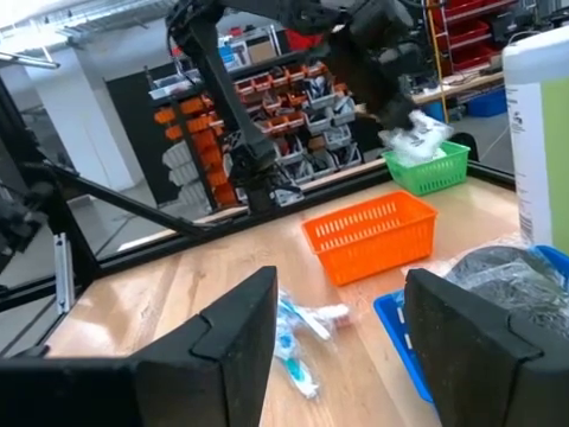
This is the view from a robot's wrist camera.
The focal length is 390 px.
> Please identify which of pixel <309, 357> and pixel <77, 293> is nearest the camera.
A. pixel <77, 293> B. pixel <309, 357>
B
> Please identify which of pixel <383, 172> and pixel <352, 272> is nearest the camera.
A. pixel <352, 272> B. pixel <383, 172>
A
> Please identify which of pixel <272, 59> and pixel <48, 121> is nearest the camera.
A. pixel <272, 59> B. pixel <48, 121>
A
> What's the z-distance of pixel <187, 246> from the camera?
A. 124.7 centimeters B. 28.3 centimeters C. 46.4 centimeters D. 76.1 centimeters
D
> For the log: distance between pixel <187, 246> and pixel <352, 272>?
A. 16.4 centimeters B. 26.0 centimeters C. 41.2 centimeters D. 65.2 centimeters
C
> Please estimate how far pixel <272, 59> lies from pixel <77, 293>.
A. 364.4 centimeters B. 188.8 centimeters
B
